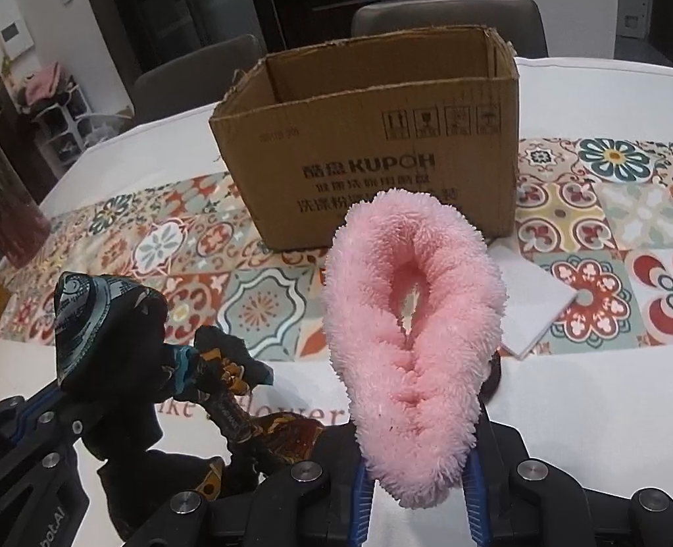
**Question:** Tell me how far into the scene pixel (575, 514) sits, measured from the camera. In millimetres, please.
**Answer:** 53 mm

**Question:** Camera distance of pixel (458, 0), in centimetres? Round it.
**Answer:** 63 cm

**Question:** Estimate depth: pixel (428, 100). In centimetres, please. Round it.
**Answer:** 25 cm

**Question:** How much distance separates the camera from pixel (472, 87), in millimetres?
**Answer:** 238 mm

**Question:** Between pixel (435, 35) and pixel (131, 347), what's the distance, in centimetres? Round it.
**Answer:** 37 cm

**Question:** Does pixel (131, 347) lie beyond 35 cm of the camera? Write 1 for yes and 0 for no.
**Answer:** 0

